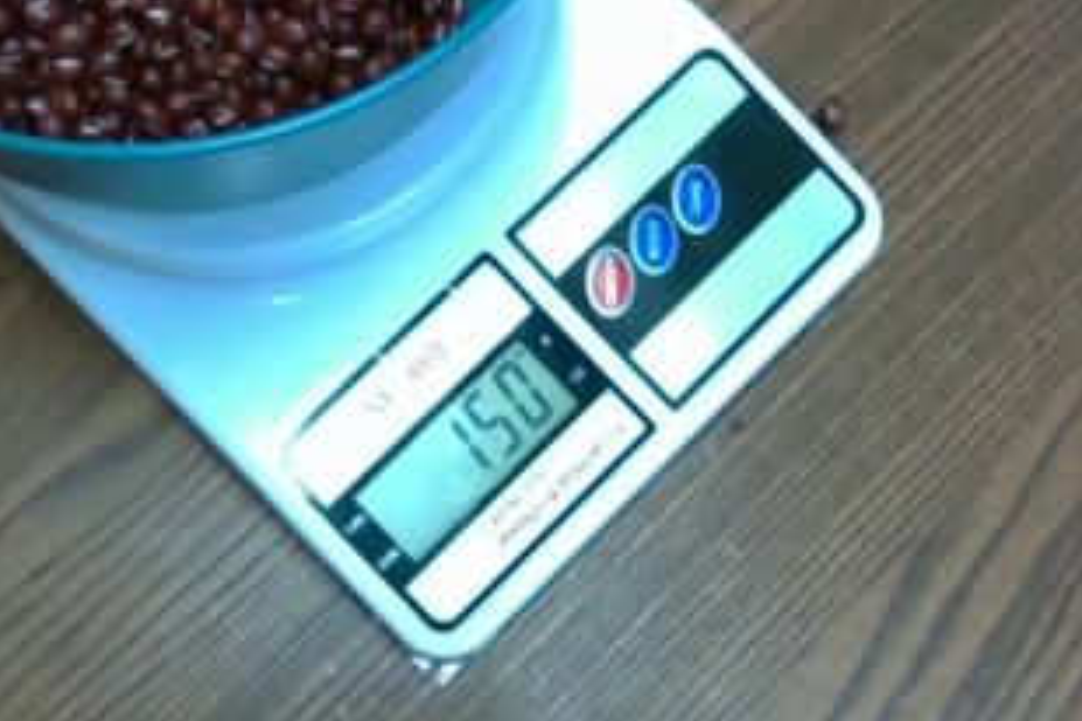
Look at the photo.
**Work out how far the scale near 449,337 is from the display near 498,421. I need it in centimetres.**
Around 2 centimetres, point to point.

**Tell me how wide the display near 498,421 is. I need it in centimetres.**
Around 2 centimetres, I'd say.

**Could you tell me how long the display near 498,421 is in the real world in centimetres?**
5 centimetres end to end.

